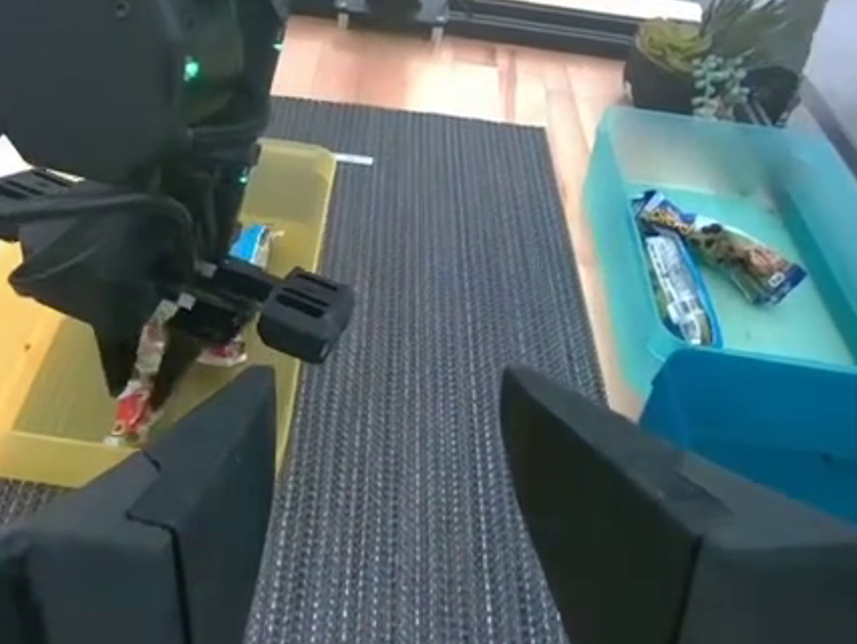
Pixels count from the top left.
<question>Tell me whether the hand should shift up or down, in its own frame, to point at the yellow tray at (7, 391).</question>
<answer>Move the gripper down.</answer>
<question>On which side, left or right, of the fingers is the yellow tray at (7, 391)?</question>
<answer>Left, judging by the image.</answer>
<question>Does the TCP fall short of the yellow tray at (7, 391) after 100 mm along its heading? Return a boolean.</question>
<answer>true</answer>
